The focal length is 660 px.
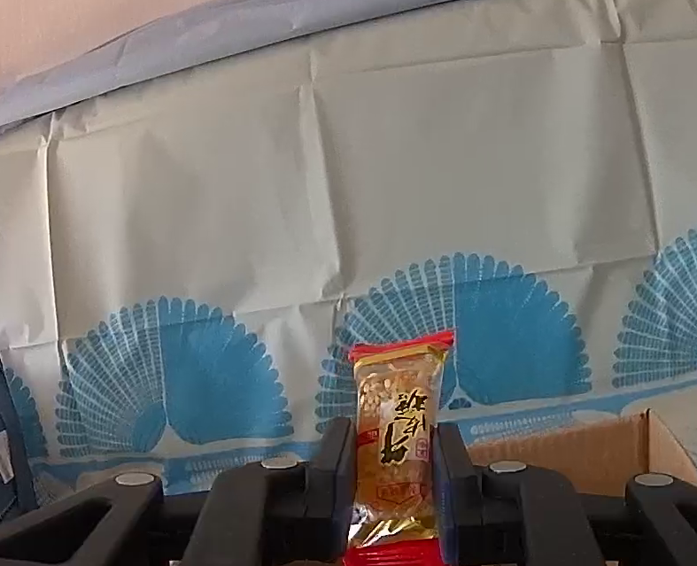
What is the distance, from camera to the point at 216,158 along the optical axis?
2.153ft

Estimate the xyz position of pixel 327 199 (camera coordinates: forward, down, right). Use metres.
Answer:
(0.643, -0.081, -0.021)

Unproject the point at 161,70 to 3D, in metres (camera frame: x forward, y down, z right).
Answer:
(0.669, -0.228, -0.204)

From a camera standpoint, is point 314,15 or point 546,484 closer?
point 546,484

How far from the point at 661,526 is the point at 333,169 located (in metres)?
0.588

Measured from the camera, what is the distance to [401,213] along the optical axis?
0.636 metres

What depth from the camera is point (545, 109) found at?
0.618 metres

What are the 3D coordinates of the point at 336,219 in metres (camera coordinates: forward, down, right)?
(0.642, -0.062, -0.012)

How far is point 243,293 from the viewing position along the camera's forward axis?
0.661 m

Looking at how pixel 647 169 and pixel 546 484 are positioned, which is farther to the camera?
pixel 647 169

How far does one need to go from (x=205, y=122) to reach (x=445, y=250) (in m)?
0.276

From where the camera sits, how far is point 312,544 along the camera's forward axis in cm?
9.2

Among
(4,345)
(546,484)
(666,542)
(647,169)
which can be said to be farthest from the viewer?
(4,345)

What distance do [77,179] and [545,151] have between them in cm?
49.1

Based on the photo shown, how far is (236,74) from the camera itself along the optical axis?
0.655 meters

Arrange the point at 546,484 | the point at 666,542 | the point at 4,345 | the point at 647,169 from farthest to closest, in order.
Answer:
the point at 4,345 > the point at 647,169 > the point at 546,484 > the point at 666,542

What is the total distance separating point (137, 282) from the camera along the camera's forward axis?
66.6 cm

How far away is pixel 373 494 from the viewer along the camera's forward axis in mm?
125

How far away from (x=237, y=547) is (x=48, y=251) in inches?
26.70

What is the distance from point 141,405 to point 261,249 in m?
0.207

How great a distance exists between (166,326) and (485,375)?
32.7 centimetres

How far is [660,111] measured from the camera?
60.4 centimetres

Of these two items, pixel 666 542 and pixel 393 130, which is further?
pixel 393 130
